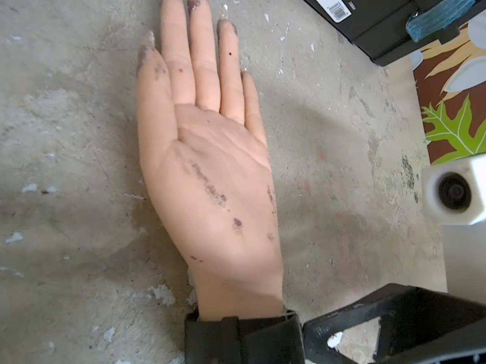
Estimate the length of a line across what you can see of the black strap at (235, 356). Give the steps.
True span ≈ 5.9 cm
Opposite edges: (186, 356), (304, 357)
Apparent span = sqrt((304 - 186)^2 + (357 - 356)^2) = 118 px
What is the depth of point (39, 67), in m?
0.126
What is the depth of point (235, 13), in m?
0.228
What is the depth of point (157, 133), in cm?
12.3
